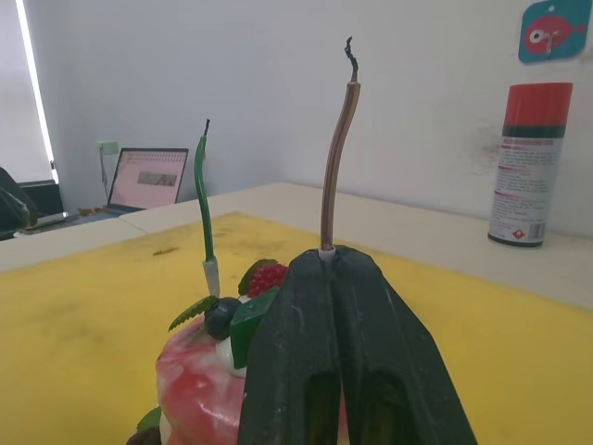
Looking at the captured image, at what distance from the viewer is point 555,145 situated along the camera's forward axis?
0.427 m

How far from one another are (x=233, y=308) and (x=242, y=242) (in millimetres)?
344

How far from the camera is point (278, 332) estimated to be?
6.5 centimetres

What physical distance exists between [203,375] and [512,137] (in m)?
0.465

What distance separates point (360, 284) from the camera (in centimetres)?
7.6

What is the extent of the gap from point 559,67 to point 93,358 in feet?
2.014

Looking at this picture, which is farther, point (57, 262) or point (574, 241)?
point (574, 241)

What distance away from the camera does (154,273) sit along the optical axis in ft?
1.215

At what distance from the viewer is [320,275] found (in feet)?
0.262

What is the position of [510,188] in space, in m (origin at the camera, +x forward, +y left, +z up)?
(0.454, -0.268, 0.041)

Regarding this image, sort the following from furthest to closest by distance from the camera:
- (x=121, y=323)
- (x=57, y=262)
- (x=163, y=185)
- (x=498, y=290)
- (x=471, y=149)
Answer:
(x=163, y=185) → (x=471, y=149) → (x=57, y=262) → (x=498, y=290) → (x=121, y=323)

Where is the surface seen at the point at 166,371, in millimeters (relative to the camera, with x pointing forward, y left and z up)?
(121, 44, -50)

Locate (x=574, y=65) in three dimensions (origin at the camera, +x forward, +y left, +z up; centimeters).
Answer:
(46.6, -35.8, 20.2)

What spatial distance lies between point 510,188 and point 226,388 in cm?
46.1

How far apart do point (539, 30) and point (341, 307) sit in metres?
0.585

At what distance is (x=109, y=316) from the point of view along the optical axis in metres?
0.288

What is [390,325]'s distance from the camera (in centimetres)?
6.6

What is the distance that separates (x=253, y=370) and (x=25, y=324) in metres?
0.301

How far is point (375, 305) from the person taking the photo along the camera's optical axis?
0.229 feet

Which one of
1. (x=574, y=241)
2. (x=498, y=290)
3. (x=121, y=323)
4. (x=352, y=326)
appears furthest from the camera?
(x=574, y=241)

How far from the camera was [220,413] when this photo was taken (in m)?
0.103

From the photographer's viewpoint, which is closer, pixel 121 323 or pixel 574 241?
pixel 121 323

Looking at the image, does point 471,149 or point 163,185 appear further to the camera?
point 163,185
